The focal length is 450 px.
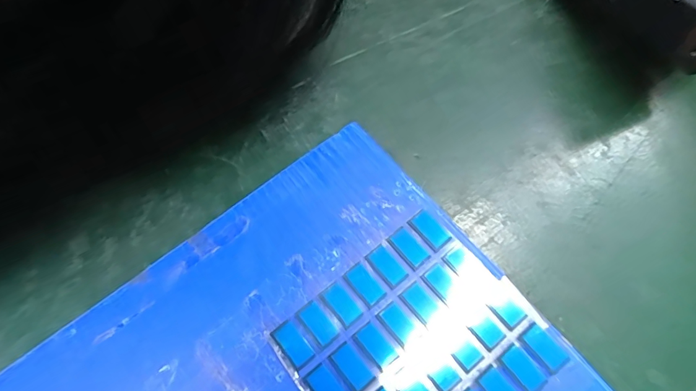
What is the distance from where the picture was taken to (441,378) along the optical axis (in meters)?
0.129

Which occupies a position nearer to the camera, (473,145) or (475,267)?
(475,267)

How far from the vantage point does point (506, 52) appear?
0.185 m

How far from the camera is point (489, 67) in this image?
18.2cm

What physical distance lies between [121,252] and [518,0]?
0.191 metres

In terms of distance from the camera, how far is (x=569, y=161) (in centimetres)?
16.6

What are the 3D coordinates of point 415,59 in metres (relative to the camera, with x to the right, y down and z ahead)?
(0.028, -0.056, 0.183)

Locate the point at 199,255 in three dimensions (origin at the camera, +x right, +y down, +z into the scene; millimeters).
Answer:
(-48, 19, 144)

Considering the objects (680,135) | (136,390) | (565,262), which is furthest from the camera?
(680,135)

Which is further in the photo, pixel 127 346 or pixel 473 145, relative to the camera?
pixel 473 145

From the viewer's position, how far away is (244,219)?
0.148 metres

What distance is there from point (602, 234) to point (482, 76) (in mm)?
75

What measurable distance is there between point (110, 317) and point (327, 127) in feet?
0.315

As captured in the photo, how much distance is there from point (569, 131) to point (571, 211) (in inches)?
1.34

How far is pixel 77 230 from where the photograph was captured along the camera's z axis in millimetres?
153

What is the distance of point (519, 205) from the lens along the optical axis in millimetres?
159

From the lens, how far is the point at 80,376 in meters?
0.132

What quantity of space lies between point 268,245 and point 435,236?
55 mm

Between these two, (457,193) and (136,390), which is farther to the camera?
(457,193)

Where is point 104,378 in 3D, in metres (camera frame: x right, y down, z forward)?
(-0.072, 0.054, 0.131)

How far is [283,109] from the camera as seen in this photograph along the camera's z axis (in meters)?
0.171

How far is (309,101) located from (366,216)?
0.054m

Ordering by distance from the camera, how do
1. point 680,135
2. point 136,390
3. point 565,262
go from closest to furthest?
point 136,390 → point 565,262 → point 680,135
